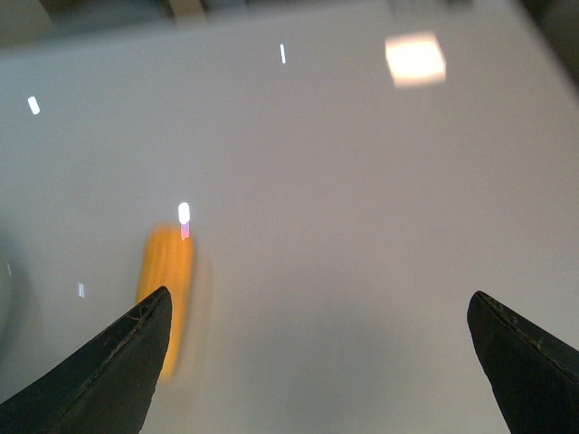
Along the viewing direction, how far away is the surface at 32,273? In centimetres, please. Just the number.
37.4
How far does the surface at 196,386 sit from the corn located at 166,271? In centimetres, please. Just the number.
10.2
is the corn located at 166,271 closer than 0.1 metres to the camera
no
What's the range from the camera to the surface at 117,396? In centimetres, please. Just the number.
7.4
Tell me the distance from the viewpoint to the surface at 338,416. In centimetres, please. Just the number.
28.4
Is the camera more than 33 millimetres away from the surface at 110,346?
yes
